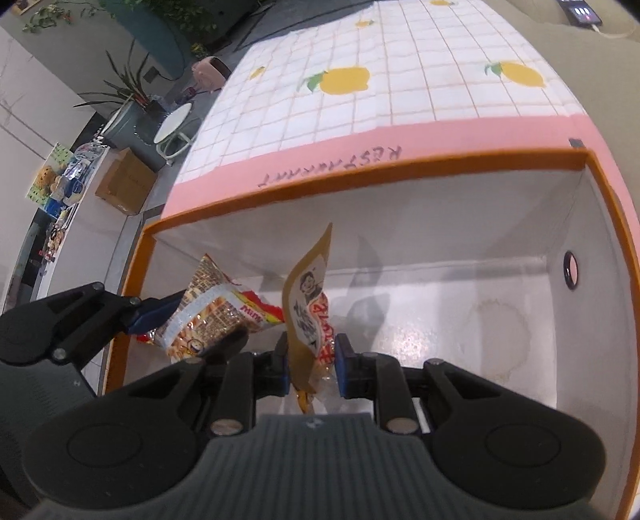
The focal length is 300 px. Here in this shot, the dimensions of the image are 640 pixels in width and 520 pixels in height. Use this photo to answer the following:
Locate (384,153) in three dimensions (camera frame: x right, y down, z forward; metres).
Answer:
(0.069, -0.118, 0.281)

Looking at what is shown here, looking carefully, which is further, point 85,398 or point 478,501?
point 85,398

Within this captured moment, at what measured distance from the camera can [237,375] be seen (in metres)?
0.079

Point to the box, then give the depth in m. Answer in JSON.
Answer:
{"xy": [360, 176], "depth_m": 0.137}

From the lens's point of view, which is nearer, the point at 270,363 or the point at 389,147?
the point at 270,363

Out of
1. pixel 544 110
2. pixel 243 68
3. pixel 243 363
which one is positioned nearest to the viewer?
pixel 243 363

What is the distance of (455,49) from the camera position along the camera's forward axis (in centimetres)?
30.6

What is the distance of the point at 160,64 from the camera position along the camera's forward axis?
70.54 inches

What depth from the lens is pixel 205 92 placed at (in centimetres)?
165.9

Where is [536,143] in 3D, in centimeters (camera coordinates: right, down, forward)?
(21.2, -12.1, 21.0)

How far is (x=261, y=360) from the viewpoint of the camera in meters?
0.096

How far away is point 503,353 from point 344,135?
10.75 inches

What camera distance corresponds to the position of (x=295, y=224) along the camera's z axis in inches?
7.15

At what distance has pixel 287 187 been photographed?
5.94 inches

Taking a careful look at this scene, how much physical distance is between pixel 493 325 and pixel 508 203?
0.294ft

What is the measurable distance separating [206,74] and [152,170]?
0.684 metres

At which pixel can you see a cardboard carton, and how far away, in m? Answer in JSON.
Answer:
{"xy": [123, 185], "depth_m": 1.250}

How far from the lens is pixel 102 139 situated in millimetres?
1311

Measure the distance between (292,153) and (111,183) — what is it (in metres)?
1.331
